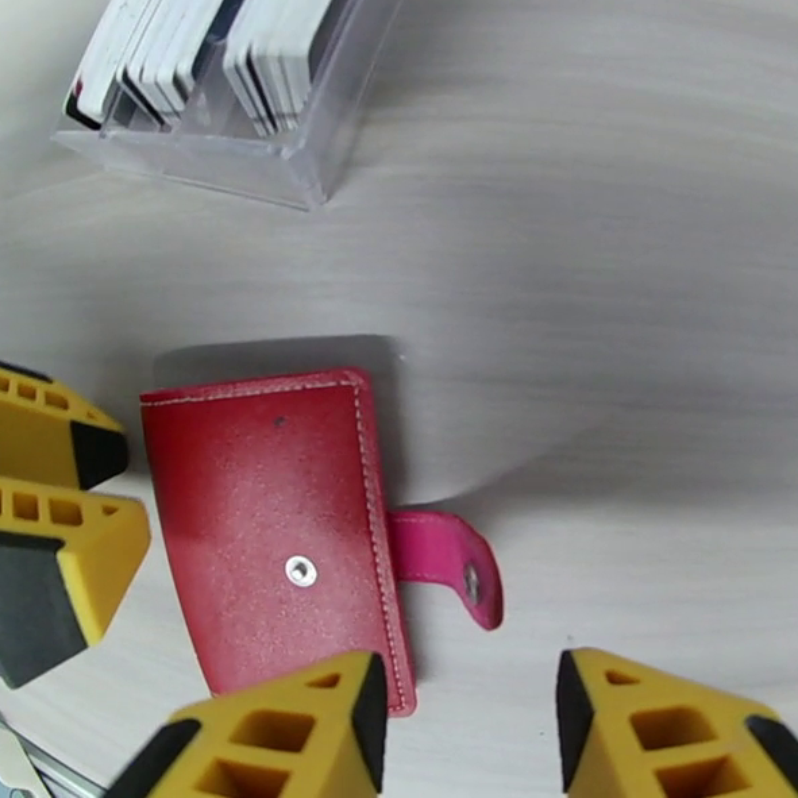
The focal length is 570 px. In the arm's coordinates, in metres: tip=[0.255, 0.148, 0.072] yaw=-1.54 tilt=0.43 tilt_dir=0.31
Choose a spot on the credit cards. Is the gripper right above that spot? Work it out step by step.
Credit cards: pixel (201, 45)
Going straight down, the gripper lands at: (517, 557)
Error right in the picture ≈ -0.054 m
Error up in the picture ≈ 0.116 m
Picture right, in the arm's axes = (cos(yaw), sin(yaw)) = (cos(-1.54), sin(-1.54)) = (0.031, -1.000)
Picture up, in the arm's axes = (-sin(yaw), cos(yaw)) = (1.000, 0.031)
Move = error right × picture right + error up × picture up = -0.054 × (0.031, -1.000) + 0.116 × (1.000, 0.031) = (0.114, 0.058) m
Goal = tip + move = (0.255, 0.148) + (0.114, 0.058) = (0.369, 0.206) m
Length of the move = √(0.114² + 0.058²) = 0.128 m
Lined up (within 0.02 m)? 0.128 ≥ 0.02, so no
